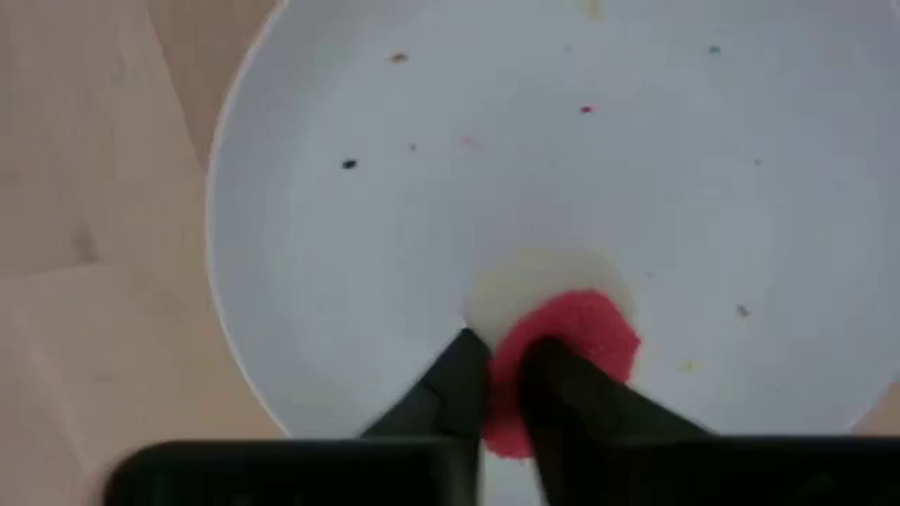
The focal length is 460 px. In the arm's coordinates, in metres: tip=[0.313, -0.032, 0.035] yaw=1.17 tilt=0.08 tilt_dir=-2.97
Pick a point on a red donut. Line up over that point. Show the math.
Red donut: at (596, 325)
Where the gripper would land: (490, 284)
Error right in the image ≈ 0.026 m
Error up in the image ≈ -0.001 m
Image right, in the arm's axes = (cos(yaw), sin(yaw)) = (cos(1.17), sin(1.17)) = (0.390, 0.921)
Image up, in the arm's axes = (-sin(yaw), cos(yaw)) = (-0.921, 0.390)
Move = error right · image right + error up · image up = 0.026 · (0.390, 0.921) + (-0.001) · (-0.921, 0.390) = (0.011, 0.024) m
Goal = tip + move = (0.313, -0.032) + (0.011, 0.024) = (0.324, -0.008) m
Distance to move = √(0.011² + 0.024²) = 0.026 m
Already lined up (within 0.02 m)? 0.026 ≥ 0.02, so no
